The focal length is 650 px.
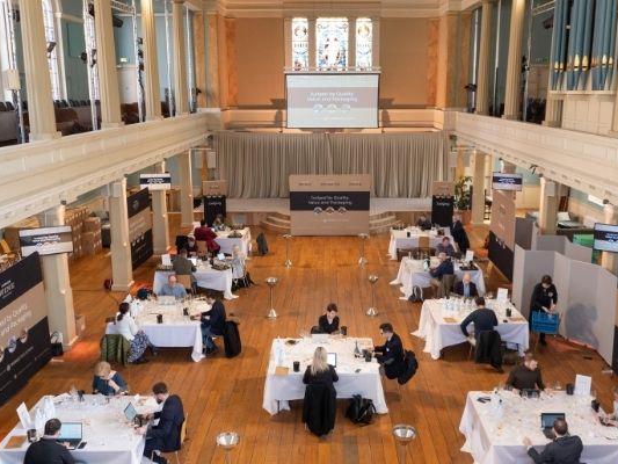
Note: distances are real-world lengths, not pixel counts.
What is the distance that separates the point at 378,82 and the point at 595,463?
62.1 ft

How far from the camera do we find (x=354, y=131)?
26.3 meters

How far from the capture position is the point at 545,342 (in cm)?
1297

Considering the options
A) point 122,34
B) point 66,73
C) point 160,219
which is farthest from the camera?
point 122,34

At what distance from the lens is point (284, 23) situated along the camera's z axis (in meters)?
27.5

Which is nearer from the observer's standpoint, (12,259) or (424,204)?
(12,259)

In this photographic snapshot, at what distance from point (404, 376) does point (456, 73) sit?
17.5 metres

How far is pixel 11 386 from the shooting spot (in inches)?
429

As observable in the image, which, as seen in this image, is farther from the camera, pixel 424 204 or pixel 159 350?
pixel 424 204

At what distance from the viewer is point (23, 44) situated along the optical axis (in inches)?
447

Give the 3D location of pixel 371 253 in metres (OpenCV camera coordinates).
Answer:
(1.96, 0.67, 20.32)

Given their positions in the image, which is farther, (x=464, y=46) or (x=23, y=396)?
(x=464, y=46)

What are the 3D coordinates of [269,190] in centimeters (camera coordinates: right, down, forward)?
(-163, -171, 2706)

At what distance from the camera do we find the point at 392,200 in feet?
87.0

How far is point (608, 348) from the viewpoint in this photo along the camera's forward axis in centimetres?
1175

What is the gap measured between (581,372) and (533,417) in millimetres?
4123

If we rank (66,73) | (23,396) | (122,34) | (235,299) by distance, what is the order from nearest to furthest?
(23,396) → (235,299) → (66,73) → (122,34)

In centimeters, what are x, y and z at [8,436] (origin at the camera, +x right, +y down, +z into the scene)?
(-362, 247, 796)

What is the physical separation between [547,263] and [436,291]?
2.54 metres

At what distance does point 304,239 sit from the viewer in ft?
73.3

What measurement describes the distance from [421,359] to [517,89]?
9955 mm

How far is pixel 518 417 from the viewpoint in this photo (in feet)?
26.7

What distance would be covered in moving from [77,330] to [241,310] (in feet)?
11.9
